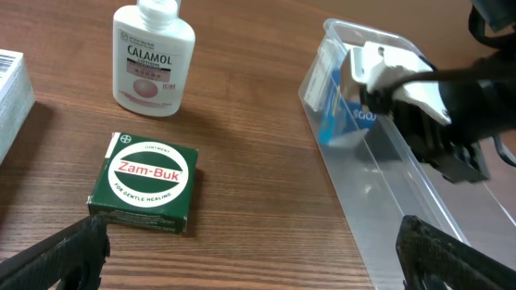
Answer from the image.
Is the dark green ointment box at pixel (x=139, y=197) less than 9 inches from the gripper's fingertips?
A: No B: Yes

B

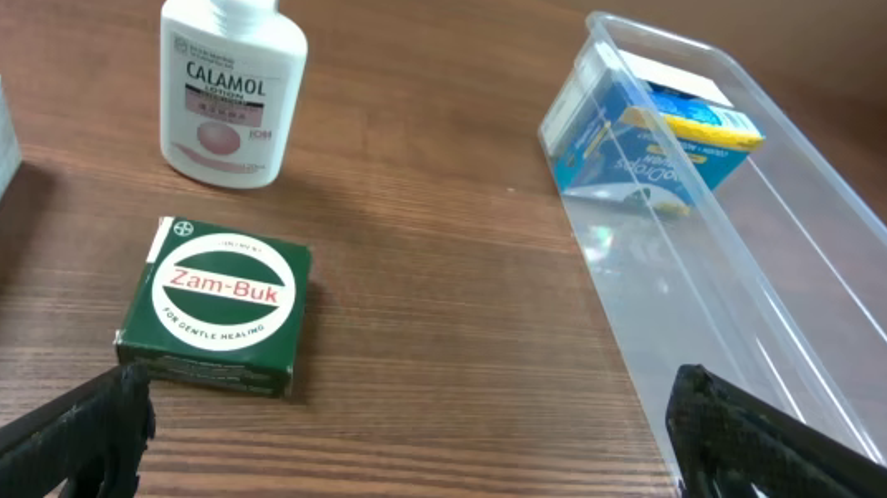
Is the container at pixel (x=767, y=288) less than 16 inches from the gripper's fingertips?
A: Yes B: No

A

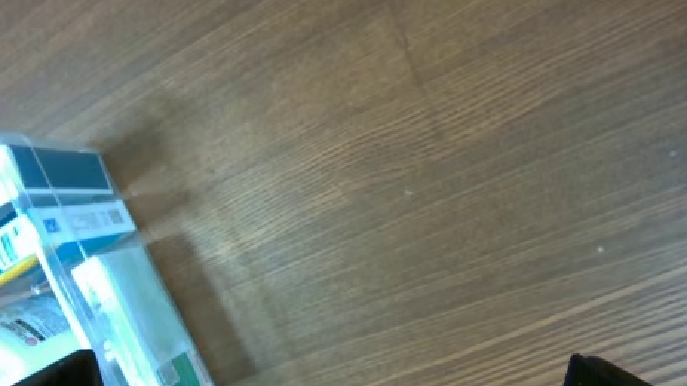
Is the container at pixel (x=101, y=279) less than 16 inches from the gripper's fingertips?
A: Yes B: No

A

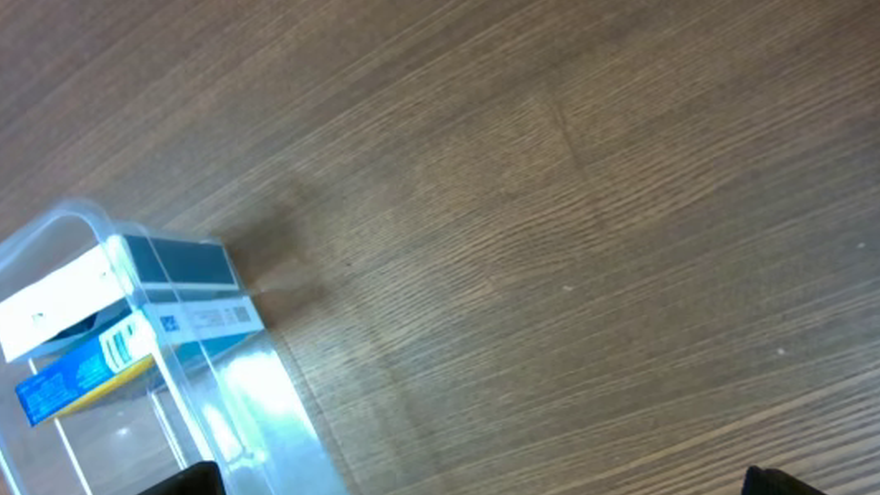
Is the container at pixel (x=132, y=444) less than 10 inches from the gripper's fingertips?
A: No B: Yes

A

